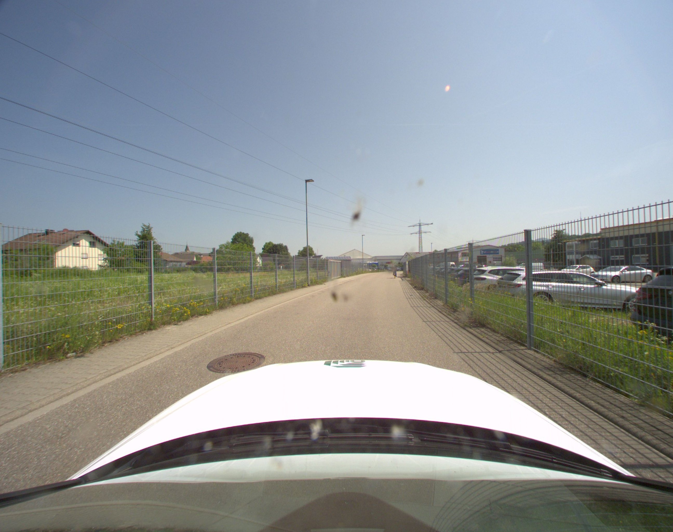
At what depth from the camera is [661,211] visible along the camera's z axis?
96.3 inches

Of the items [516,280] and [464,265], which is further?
[516,280]

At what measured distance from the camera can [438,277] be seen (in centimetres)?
1066

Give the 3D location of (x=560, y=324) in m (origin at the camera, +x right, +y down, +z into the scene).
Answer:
(4.50, 1.21, 5.17)

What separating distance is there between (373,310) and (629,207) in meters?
6.38

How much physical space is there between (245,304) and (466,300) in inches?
302

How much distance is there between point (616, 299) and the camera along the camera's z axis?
2.91m

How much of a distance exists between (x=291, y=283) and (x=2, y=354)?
13524 millimetres

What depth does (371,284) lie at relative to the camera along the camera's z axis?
20.2 m

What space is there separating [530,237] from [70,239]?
245 feet

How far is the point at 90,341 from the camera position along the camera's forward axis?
421 cm

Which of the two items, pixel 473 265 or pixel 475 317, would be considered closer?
pixel 475 317

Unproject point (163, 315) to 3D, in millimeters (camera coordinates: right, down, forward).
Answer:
(-4456, 1269, 6328)

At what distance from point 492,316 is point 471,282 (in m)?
1.29

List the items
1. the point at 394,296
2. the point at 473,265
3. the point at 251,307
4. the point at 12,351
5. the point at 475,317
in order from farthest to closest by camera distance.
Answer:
the point at 394,296
the point at 251,307
the point at 473,265
the point at 475,317
the point at 12,351

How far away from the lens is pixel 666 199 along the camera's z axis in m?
2.42

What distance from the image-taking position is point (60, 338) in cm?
433

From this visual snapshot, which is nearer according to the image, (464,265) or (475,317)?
(475,317)

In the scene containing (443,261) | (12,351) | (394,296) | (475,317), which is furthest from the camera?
(394,296)

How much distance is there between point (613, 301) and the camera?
290cm

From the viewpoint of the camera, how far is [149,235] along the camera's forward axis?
167ft

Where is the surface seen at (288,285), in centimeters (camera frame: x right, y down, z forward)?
(-318, 128, 1529)

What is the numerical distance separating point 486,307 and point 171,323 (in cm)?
785
